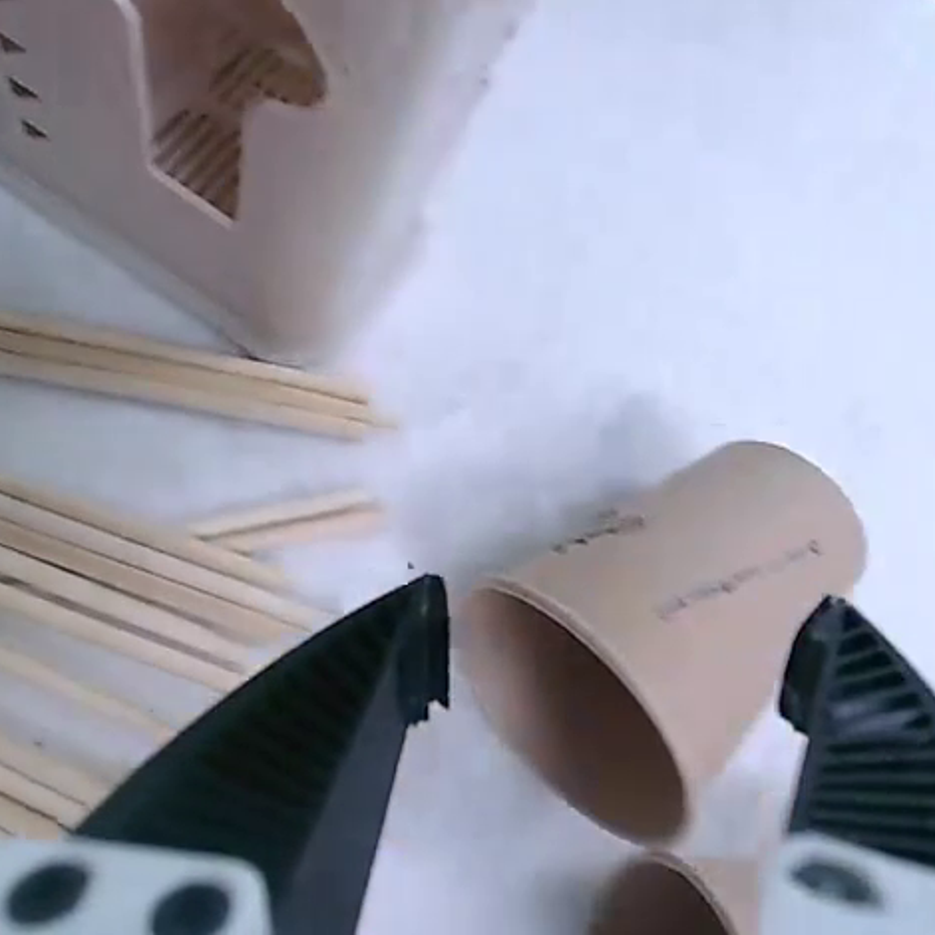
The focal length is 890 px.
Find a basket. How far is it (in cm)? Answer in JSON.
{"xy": [247, 134], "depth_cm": 17.1}
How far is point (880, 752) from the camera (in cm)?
9.3
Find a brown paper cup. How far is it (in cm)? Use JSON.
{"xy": [623, 657], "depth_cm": 16.9}
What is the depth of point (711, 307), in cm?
29.2
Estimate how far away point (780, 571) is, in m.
0.199
